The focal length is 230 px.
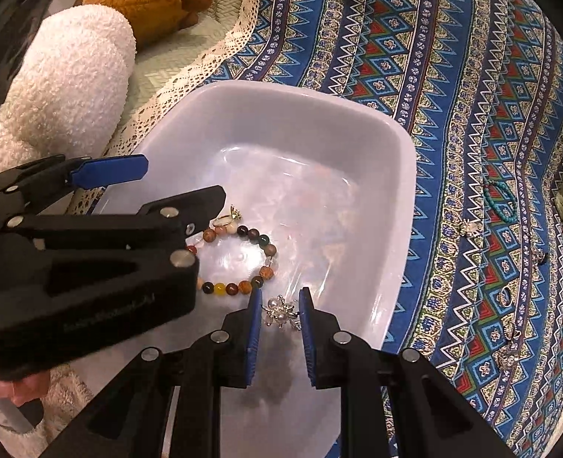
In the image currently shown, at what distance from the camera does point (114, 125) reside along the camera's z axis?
144mm

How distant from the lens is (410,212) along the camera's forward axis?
0.424 feet

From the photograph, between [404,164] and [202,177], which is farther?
[202,177]

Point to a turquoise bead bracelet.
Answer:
(500, 204)

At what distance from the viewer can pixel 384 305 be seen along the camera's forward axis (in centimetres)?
10.8

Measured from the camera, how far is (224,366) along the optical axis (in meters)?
0.064

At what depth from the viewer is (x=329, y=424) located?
0.276ft

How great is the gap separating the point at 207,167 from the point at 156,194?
0.067 metres

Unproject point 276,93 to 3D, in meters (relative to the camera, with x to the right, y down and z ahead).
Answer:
(-0.004, -0.124, 0.185)

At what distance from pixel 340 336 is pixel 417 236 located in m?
0.157

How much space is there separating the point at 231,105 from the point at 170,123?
0.215 feet

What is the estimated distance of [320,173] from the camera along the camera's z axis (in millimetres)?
226

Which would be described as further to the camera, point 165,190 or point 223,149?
point 223,149

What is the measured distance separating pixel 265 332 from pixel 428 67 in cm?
37.5

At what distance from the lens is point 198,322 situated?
0.563 ft

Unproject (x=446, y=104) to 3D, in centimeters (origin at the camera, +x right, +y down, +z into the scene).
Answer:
(22.8, -17.3, 22.2)

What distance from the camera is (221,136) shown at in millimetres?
231

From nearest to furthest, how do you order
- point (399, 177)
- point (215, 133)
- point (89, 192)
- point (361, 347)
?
point (361, 347)
point (399, 177)
point (89, 192)
point (215, 133)
